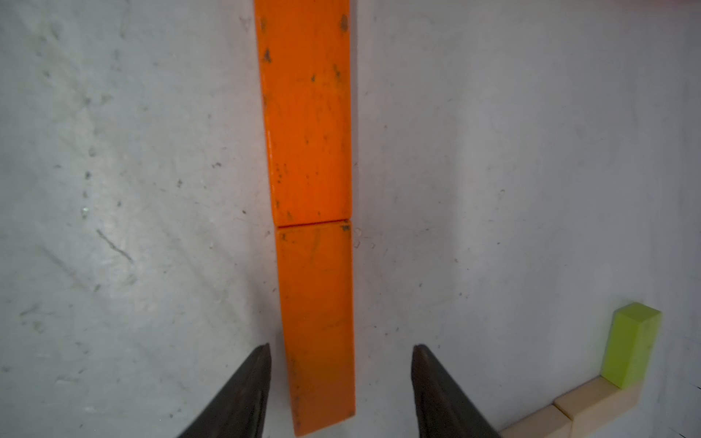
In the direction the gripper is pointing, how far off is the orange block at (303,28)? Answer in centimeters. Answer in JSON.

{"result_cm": 2.8}

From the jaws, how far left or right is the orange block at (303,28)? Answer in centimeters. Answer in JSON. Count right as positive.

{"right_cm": -1.2}

